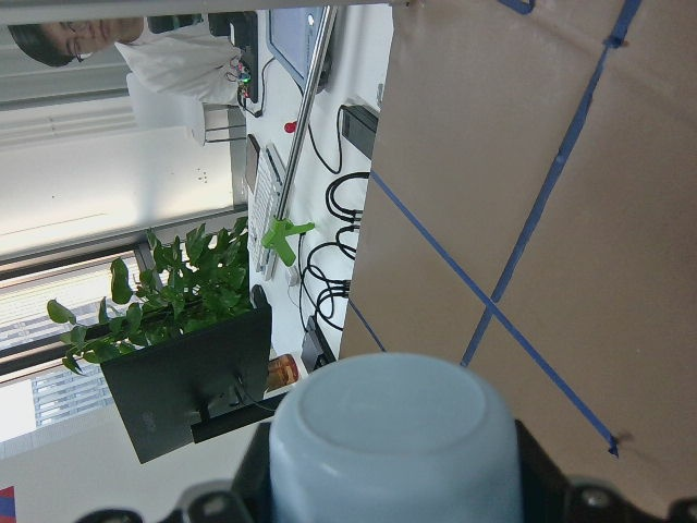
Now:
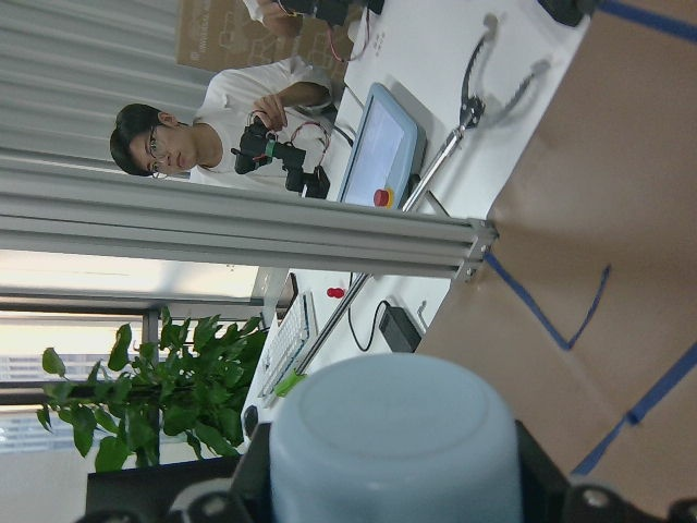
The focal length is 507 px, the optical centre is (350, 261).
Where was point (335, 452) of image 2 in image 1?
moved
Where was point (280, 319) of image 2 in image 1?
[253, 187]
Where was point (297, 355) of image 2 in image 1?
[277, 207]
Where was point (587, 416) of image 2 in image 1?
[562, 76]
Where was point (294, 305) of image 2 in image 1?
[260, 163]
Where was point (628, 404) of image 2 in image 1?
[604, 33]
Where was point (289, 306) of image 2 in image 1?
[257, 169]
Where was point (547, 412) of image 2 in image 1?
[520, 100]
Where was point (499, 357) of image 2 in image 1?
[459, 72]
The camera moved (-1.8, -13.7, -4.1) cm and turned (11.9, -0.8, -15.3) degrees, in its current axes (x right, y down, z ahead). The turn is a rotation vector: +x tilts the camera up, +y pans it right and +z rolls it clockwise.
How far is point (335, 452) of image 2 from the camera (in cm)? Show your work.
Same point in image 1: it moved, so can't triangulate
Depth by eye ≈ 10.9 cm
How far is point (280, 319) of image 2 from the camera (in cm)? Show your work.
Same point in image 1: (253, 187)
Lens distortion: small
Corrected for the turn = (253, 187) rotated by (-11.9, 0.8, 15.3) degrees = (270, 270)
Disparity in y = 270 − 319 = -49 px
Pixels from centre = 270 − 261 = 9 px
Depth = (focal length × move down − pixels from centre × move ahead) ÷ disparity = (507 × (-13.7) − 9 × (-4.1)) ÷ (-49) = (-6945.9 − (-36.9)) ÷ (-49) = -6909 ÷ (-49) = 141.0 cm
